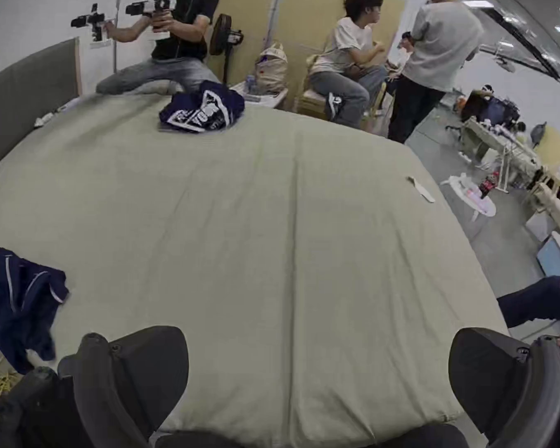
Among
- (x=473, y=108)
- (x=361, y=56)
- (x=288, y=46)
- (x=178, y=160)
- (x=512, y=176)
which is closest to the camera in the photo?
(x=178, y=160)

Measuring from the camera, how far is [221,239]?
19.03 inches

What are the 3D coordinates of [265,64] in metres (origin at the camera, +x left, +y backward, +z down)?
(0.155, -1.555, -1.230)

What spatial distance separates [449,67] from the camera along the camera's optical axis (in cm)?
98.3

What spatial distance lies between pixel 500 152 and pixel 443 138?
1036 millimetres

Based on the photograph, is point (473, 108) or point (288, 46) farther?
point (473, 108)

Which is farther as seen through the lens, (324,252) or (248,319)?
(324,252)

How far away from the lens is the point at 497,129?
2549 mm

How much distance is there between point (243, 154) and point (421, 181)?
2.296 feet

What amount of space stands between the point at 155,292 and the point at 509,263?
226.6cm

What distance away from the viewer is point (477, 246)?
1.33 metres

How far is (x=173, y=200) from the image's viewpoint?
53.7 centimetres

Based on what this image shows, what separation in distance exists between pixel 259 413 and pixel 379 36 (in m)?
2.17

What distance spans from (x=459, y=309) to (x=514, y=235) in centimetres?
222.0

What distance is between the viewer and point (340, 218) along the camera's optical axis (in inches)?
22.81

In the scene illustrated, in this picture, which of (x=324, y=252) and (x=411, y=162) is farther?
(x=411, y=162)

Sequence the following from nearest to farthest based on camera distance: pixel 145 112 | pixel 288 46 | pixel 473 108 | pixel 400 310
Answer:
pixel 400 310, pixel 145 112, pixel 288 46, pixel 473 108

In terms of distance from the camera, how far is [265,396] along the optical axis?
293 mm

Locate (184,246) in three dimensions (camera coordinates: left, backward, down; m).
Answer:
(0.194, -0.456, 0.046)

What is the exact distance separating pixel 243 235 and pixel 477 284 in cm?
64.6

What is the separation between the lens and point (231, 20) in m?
1.28

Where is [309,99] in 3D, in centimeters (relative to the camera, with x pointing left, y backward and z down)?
(-17.4, -142.9, -83.8)

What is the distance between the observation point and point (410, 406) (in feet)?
0.92
